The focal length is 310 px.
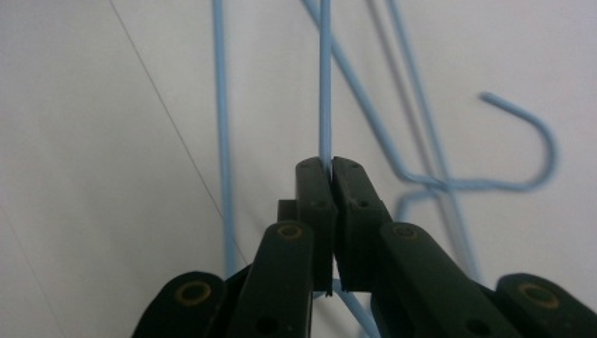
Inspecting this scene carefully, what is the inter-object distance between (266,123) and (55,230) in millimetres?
118

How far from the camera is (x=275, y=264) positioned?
6.1 centimetres

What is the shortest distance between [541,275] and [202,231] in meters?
0.19

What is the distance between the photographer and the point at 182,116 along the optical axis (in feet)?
0.54

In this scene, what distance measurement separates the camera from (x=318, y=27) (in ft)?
0.58

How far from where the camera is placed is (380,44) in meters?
0.18

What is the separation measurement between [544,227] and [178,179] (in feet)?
0.69

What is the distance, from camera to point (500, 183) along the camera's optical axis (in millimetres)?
179

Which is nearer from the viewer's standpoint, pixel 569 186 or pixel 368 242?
pixel 368 242

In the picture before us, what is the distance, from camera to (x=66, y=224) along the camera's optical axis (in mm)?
151

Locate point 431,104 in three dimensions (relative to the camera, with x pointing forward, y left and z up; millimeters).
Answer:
(180, -79, 37)

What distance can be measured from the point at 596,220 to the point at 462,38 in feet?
0.45

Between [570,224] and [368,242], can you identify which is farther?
[570,224]

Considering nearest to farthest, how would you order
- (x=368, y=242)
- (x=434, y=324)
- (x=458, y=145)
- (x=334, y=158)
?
(x=434, y=324), (x=368, y=242), (x=334, y=158), (x=458, y=145)

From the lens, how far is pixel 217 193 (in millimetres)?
161

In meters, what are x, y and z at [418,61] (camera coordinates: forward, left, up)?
(0.182, -0.072, 0.064)

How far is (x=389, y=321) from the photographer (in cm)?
6.6
